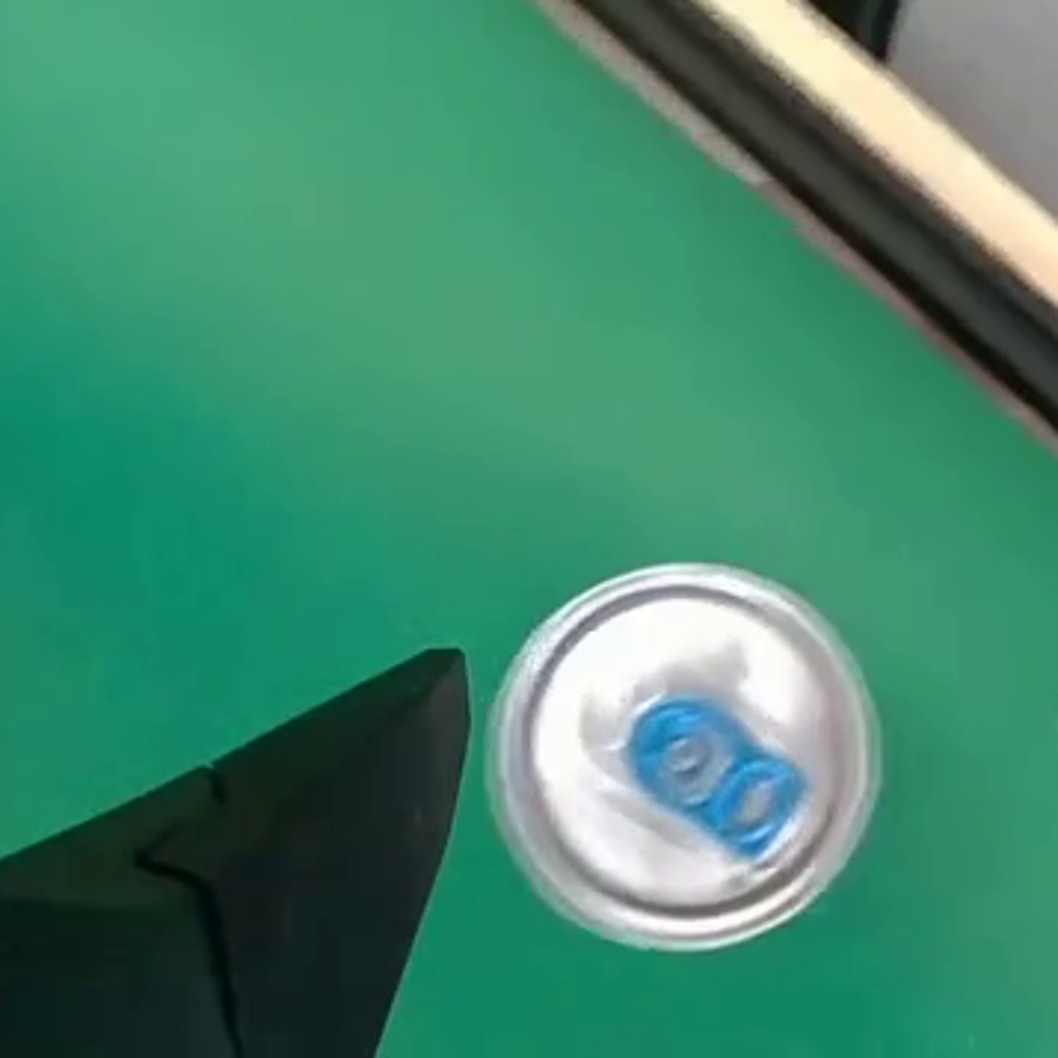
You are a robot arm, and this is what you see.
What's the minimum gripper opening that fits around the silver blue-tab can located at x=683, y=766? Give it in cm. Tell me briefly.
Around 5.4 centimetres, I'd say.
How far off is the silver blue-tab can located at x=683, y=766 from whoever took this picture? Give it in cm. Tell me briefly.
Depth: 13.1 centimetres.
